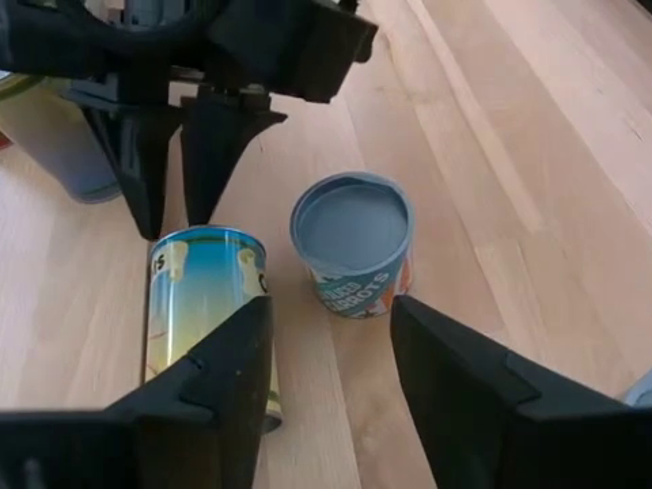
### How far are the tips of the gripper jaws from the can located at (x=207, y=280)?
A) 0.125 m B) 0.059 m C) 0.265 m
A)

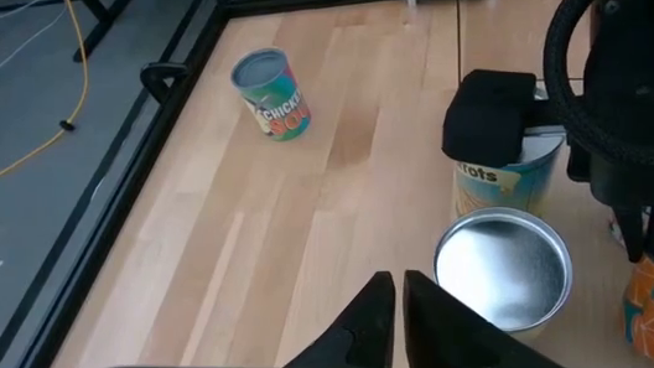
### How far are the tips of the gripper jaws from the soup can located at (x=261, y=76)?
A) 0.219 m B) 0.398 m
B)

